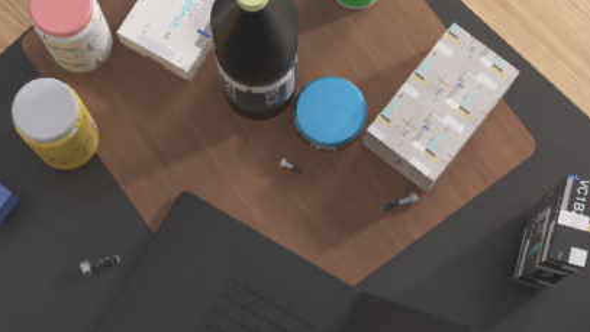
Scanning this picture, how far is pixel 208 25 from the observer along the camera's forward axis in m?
1.365

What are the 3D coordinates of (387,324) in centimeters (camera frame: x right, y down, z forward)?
(9.9, 16.8, 125.0)

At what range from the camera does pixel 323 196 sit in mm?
1363

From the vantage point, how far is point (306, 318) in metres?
1.319

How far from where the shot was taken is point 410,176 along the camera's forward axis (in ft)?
4.424

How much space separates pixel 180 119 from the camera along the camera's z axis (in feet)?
4.531

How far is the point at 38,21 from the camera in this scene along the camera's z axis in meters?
1.262

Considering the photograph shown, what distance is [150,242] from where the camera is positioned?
133.9 cm

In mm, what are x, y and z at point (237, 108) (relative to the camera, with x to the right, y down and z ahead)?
(-67, -67, 1356)

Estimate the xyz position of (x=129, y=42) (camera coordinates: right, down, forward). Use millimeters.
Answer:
(-194, -145, 1375)

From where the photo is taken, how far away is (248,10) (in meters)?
1.099

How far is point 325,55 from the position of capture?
1.399 metres
